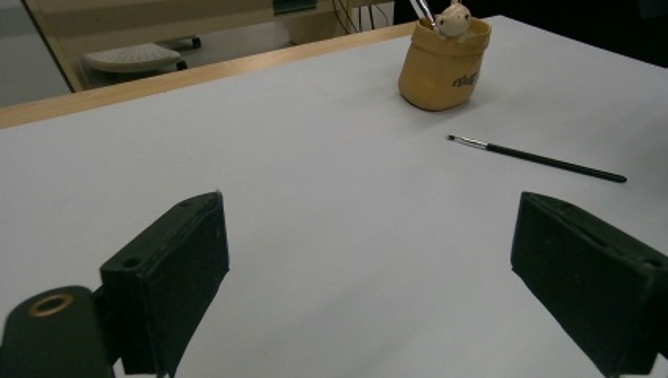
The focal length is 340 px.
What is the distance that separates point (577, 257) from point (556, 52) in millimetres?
555

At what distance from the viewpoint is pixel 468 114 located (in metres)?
0.366

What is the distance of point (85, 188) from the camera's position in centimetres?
26.6

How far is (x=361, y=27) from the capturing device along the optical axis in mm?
1790

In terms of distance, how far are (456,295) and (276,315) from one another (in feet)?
0.355

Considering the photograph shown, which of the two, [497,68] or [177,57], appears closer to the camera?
[497,68]

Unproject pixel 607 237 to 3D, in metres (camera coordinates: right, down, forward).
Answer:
(0.056, 0.010, 0.070)

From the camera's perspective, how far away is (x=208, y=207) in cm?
8.4

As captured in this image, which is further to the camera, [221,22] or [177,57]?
[177,57]

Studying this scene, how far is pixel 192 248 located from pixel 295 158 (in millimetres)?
231

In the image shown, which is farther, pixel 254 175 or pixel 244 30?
pixel 244 30

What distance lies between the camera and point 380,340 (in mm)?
186

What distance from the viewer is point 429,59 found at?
33.5cm

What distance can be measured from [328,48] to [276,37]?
1890 millimetres

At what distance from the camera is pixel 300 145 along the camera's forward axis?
31.7 cm

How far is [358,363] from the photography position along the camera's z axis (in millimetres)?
177

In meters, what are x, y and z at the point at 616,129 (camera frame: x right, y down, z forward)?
(0.291, -0.061, 0.350)

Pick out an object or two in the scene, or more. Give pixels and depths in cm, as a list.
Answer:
- pot (441, 66): 33.4 cm
